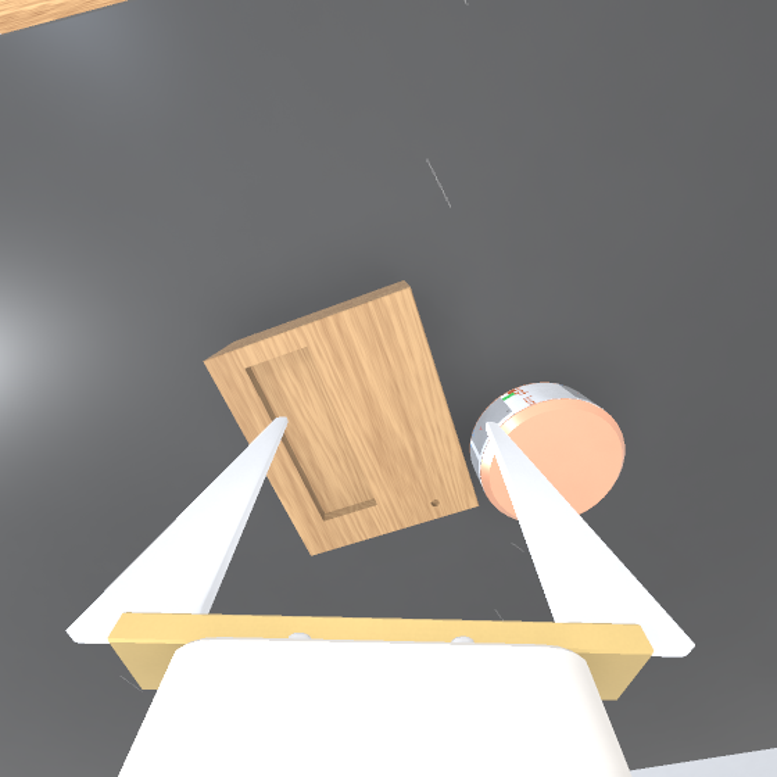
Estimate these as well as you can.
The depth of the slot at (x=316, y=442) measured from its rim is 0.3 in.
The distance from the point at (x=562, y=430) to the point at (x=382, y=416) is 4.0 in.
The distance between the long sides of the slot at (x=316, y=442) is 1.3 in.
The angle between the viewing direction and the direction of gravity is 21 degrees.
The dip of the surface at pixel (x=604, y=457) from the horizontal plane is 0 degrees.
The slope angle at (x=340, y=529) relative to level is 0 degrees.
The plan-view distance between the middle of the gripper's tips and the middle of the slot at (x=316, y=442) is 1.7 in.
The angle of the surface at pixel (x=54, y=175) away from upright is 90 degrees.
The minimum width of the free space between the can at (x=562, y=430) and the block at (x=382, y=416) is 0.2 in.
